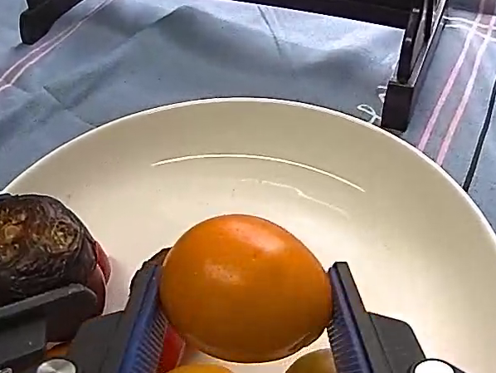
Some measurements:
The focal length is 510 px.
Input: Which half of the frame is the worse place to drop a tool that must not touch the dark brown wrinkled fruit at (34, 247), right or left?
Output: left
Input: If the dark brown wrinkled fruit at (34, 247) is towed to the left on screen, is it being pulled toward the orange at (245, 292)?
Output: no
